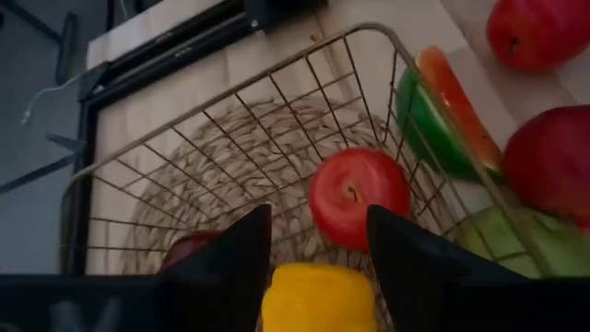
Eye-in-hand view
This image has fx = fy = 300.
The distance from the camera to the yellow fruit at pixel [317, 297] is 207 mm.
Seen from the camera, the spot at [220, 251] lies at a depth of 69 mm.
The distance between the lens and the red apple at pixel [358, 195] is 216 mm.
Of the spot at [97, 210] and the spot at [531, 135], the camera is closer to the spot at [531, 135].
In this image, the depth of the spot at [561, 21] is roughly 229 mm.
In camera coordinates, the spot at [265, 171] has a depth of 336 mm.
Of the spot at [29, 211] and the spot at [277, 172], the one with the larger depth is the spot at [29, 211].
